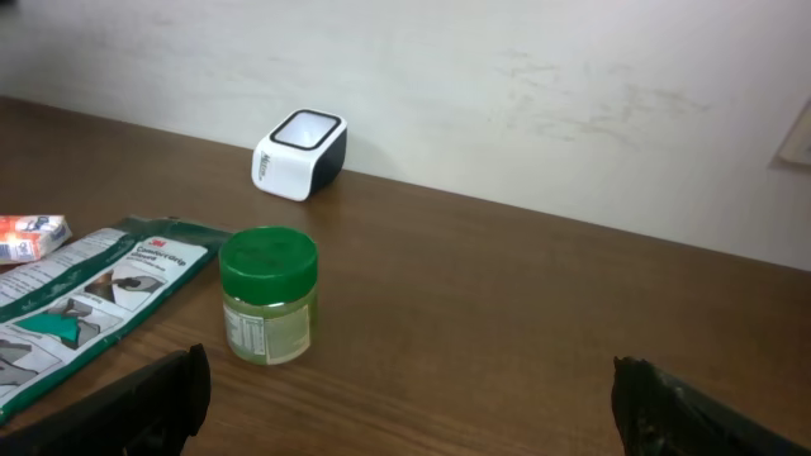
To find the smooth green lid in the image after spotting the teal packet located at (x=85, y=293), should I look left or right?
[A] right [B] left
A
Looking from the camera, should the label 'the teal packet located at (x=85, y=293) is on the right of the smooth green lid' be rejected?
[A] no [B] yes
B
